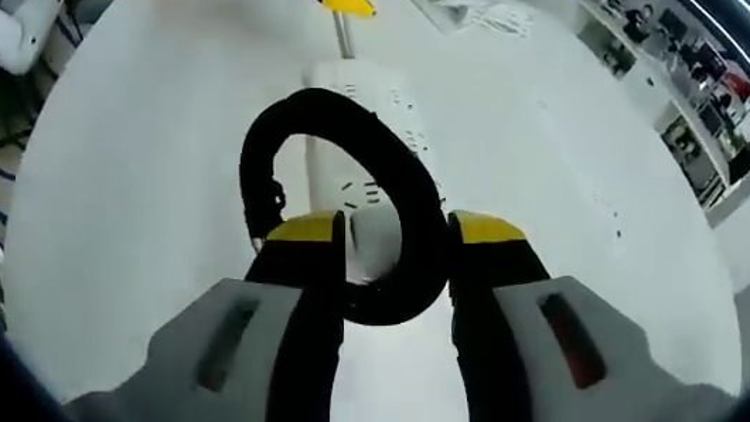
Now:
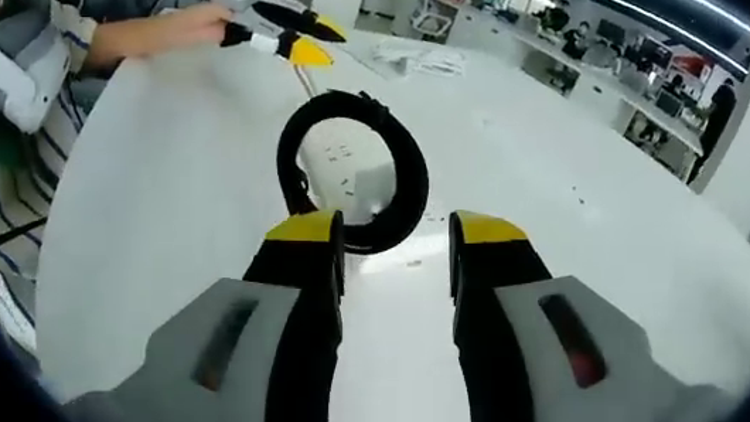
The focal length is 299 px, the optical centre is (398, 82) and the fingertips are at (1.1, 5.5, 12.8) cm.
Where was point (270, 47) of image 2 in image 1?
out of view
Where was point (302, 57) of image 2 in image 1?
[337, 1]
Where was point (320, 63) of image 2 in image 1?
[359, 11]
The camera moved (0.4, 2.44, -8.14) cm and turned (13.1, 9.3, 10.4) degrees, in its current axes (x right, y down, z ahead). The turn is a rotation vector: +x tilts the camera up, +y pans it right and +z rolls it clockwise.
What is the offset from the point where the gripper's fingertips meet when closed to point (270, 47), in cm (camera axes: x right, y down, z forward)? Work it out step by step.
Match in image 1: out of view, so can't triangulate
Depth by eye ~ 31.8 cm
Right of the camera ~ -14.5 cm
Down from the camera ~ -4.0 cm
From the fingertips = (right, down, depth) - fingertips = (-14.5, -4.0, 31.8) - (1.1, 5.5, 12.8) = (-15.6, -9.5, 19.0) cm
Between the fingers? no
